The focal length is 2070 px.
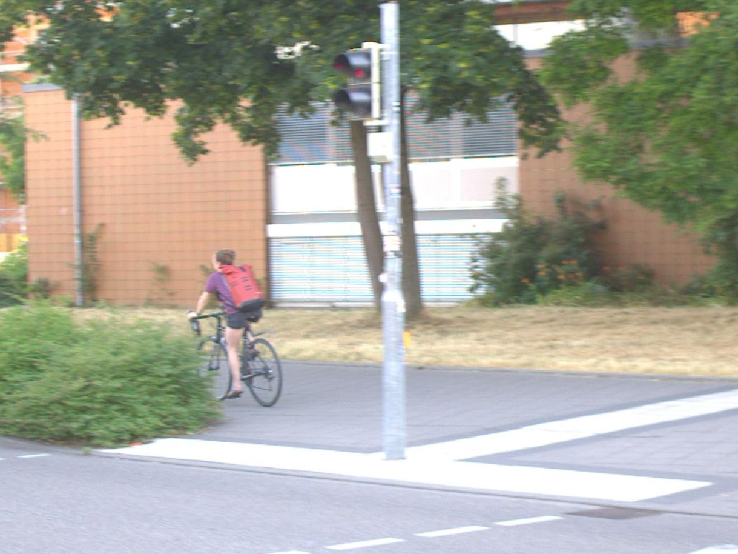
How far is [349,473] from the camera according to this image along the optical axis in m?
15.5

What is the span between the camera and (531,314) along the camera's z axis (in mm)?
30736

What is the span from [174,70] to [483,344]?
22.0 feet

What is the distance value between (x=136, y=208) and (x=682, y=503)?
32089mm

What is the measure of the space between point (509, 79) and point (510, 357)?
319 centimetres

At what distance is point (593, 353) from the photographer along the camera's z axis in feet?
77.7

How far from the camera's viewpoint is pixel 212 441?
59.0 ft

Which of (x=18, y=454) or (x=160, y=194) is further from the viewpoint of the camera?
(x=160, y=194)

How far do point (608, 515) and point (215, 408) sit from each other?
21.2 ft

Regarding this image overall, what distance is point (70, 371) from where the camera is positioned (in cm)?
1837

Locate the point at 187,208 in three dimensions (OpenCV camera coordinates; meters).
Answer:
(-3.83, -1.44, 43.92)

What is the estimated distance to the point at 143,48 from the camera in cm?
2804

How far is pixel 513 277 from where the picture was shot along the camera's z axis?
125 feet

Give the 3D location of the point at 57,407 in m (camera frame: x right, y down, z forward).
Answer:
(-2.72, 1.13, 18.08)

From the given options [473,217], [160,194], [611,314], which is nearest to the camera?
[611,314]

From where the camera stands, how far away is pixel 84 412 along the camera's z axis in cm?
1792

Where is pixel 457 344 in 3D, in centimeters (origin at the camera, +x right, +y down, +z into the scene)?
(109, 83, 2570)

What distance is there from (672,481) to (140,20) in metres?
13.6

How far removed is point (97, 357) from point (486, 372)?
5.79m

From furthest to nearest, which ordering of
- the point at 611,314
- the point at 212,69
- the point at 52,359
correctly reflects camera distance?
1. the point at 611,314
2. the point at 212,69
3. the point at 52,359

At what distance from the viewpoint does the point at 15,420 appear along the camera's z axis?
18.9 m

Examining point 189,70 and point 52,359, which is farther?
point 189,70

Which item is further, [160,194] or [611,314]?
[160,194]
